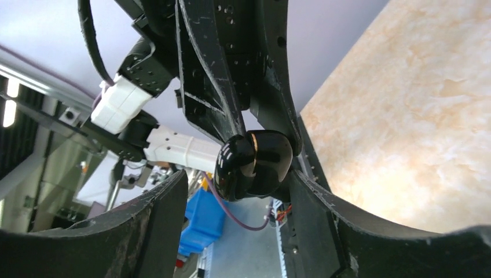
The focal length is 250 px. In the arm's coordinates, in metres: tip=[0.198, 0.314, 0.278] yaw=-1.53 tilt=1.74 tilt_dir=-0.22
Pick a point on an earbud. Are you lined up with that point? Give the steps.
Earbud: pixel (255, 157)
Where the gripper would land if lowered straight down: (238, 175)
Error right in the image: about 0.016 m
Error up in the image: about -0.002 m
Image right, in the arm's axes = (cos(yaw), sin(yaw)) = (cos(-1.53), sin(-1.53)) = (0.041, -0.999)
Image up, in the arm's axes = (-sin(yaw), cos(yaw)) = (0.999, 0.041)
Move = error right * image right + error up * image up = 0.016 * (0.041, -0.999) + (-0.002) * (0.999, 0.041) = (-0.001, -0.016) m
Target = tip + move = (0.198, 0.314) + (-0.001, -0.016) = (0.197, 0.298) m
Length of the move = sqrt((-0.001)^2 + (-0.016)^2) = 0.016 m
Lined up (within 0.02 m)? 0.016 < 0.02, so yes
